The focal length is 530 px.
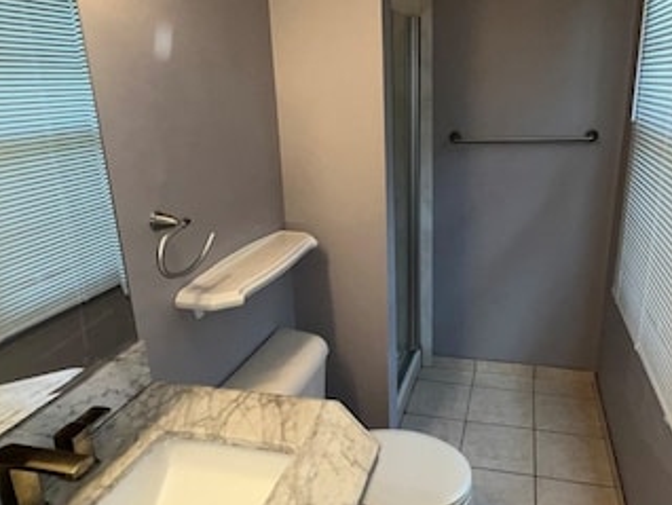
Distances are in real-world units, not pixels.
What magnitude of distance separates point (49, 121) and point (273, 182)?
85cm

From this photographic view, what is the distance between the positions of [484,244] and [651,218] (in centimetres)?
103

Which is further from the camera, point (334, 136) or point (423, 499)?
point (334, 136)

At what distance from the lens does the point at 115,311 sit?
1.10 m

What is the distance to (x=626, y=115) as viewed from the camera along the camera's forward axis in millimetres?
2142

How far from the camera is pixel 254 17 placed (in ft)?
5.23

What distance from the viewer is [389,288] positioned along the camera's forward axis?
186cm

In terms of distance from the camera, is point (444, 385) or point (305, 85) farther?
point (444, 385)

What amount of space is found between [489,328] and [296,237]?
1.42m

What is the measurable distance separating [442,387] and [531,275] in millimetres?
720

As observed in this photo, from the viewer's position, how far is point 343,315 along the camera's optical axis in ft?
6.26

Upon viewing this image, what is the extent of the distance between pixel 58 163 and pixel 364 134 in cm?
94

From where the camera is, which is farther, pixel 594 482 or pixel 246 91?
pixel 594 482

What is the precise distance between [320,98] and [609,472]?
5.97 feet

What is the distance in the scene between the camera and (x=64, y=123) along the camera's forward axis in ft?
3.23

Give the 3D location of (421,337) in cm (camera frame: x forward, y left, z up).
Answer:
(281, -48, -45)

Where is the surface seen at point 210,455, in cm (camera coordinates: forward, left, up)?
(103, 23, -38)

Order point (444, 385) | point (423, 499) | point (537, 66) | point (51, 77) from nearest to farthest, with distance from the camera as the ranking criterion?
point (51, 77)
point (423, 499)
point (537, 66)
point (444, 385)

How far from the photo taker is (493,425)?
2.35m

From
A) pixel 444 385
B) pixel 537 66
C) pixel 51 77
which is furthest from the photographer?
pixel 444 385

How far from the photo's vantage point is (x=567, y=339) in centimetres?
259

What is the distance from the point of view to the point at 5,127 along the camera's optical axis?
0.89 metres

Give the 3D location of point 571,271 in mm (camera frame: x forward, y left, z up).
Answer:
(2451, -1157, -91)
